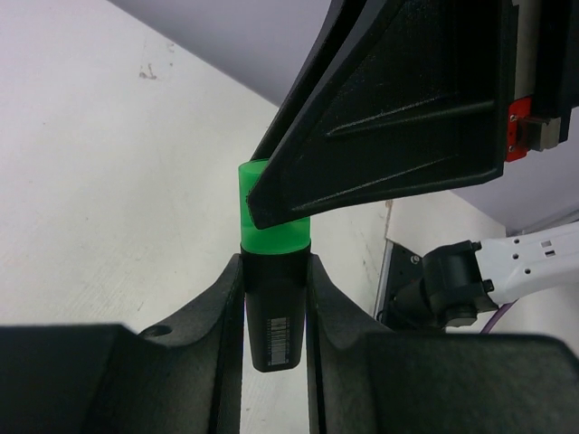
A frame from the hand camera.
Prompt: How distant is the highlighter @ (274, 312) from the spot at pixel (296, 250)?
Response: Approximately 0.03 meters.

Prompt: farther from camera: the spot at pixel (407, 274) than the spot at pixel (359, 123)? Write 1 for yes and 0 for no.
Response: 1

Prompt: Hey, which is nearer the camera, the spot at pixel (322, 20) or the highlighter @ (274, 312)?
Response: The highlighter @ (274, 312).

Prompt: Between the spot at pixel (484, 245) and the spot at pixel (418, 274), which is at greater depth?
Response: The spot at pixel (418, 274).

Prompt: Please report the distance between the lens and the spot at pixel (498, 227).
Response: Approximately 0.73 meters.

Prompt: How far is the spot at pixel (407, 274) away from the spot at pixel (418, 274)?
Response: Approximately 0.02 meters.

